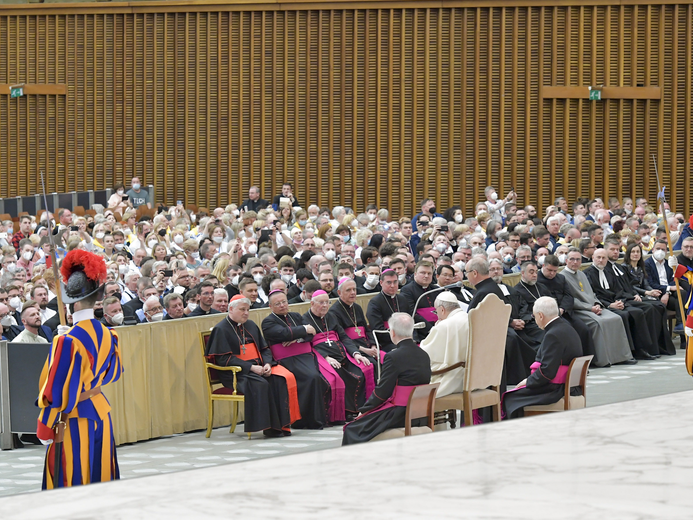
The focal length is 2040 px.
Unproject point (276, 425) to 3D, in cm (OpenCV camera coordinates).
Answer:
(-55, 131, 1619)

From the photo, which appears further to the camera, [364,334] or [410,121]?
[410,121]

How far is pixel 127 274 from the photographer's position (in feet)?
66.6

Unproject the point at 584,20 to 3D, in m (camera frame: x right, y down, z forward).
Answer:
(4.16, -4.17, 35.69)

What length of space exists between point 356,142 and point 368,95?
999 mm

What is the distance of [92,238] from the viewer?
27.6 metres

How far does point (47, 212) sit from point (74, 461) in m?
1.31

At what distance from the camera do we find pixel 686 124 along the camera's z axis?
35437 millimetres

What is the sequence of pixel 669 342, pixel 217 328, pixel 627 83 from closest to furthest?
pixel 217 328 < pixel 669 342 < pixel 627 83

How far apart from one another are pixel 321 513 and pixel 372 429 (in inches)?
326

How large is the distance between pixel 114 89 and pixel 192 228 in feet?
27.4

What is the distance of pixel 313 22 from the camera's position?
38.4 m

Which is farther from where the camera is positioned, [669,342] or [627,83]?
[627,83]

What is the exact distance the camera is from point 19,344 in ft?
50.6

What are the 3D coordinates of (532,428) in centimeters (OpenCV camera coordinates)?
(61, 55, 666)

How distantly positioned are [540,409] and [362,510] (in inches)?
376

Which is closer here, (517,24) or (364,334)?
(364,334)

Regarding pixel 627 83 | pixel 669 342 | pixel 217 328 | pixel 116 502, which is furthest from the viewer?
pixel 627 83

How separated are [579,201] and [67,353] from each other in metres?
24.2

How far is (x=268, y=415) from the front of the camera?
16.0 m

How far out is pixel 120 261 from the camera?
23.0m

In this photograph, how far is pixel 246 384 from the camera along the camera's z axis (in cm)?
1608

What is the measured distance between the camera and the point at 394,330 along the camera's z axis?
13.1 m
